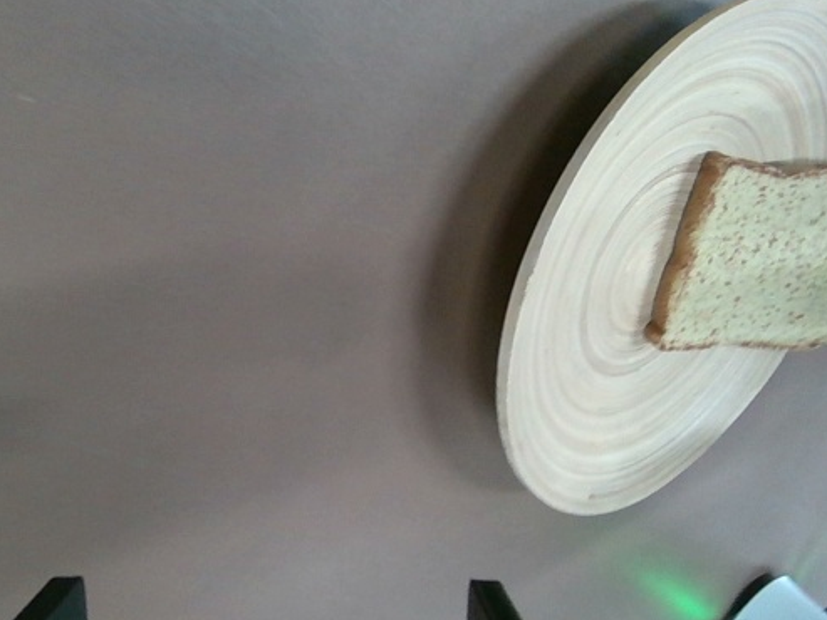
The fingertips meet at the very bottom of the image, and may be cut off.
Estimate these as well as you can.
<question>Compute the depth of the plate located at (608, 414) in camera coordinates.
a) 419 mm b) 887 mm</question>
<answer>a</answer>
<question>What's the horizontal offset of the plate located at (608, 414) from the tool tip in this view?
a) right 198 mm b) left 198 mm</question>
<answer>a</answer>
